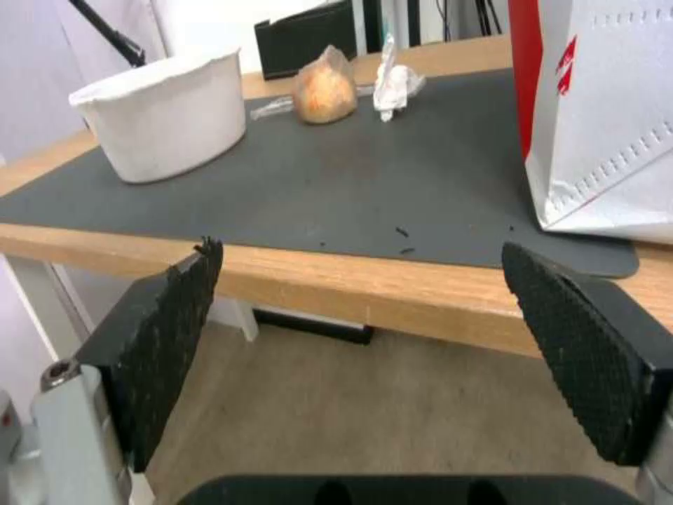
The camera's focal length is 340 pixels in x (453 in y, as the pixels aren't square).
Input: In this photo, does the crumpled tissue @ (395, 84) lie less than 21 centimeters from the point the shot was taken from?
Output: no
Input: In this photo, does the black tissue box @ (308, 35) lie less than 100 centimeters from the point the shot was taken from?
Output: yes
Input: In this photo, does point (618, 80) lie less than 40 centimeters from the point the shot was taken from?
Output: yes
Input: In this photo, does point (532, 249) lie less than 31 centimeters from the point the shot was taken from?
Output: yes
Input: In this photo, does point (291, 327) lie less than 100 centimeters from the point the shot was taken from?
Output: no
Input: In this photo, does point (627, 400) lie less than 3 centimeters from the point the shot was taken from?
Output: no
